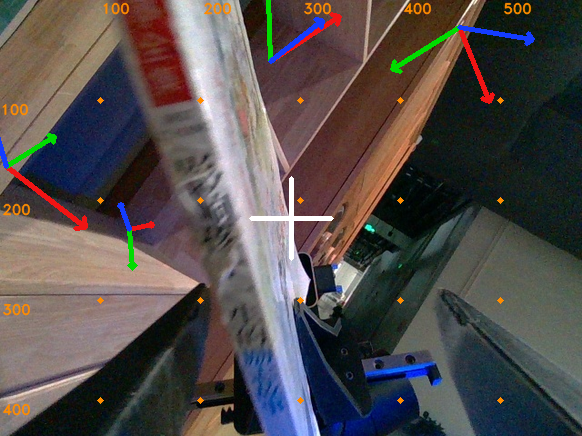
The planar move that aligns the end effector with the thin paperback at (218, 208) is twenty-three millimetres to the left and thirty-five millimetres up.
